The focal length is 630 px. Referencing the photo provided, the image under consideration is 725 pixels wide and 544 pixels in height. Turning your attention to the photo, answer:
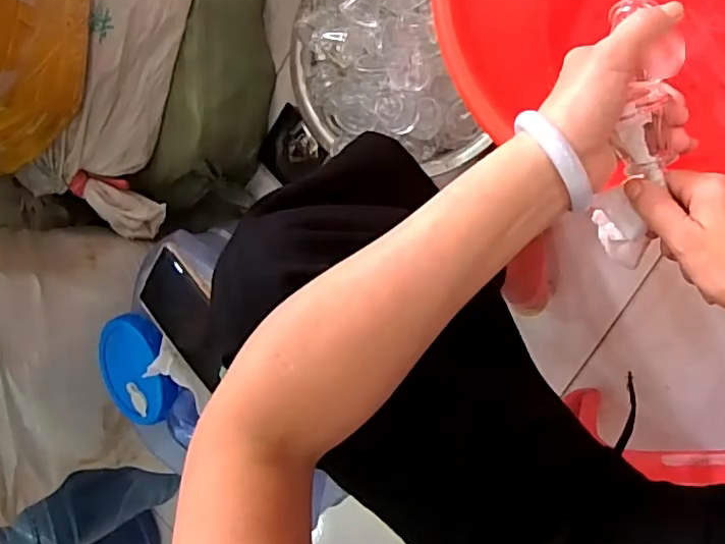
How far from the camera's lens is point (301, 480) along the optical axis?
31.0 centimetres

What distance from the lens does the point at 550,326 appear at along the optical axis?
722 millimetres

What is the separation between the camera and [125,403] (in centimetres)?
61.0

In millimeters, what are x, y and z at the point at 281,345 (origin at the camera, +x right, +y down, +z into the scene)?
(-41, 35, 304)

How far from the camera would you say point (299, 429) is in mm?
301

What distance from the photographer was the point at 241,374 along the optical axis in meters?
0.31

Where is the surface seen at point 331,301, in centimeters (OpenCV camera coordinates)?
(-1.6, 1.4, 30.6)

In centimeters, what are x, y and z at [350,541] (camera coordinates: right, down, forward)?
(-5.1, 44.9, 99.9)

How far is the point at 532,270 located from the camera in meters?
0.66

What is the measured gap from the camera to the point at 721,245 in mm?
276

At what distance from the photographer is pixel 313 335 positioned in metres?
0.30

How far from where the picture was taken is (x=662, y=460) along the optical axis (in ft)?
1.75
